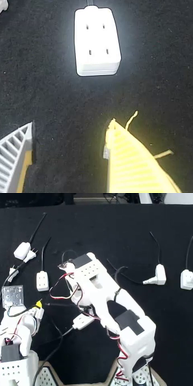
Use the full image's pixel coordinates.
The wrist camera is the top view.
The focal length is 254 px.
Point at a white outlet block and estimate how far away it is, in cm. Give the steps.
Pixel: (97, 41)
Edges: (74, 42), (118, 39)
Span in pixels = sqrt((118 - 74)**2 + (42 - 39)**2) = 44 px
Actual span ~ 3.1 cm
Depth = focal length * actual span / span in pixels = 254 * 3.1 / 44 = 17.9 cm
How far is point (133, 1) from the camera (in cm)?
22.1
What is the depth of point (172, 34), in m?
0.207
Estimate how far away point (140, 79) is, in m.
0.190
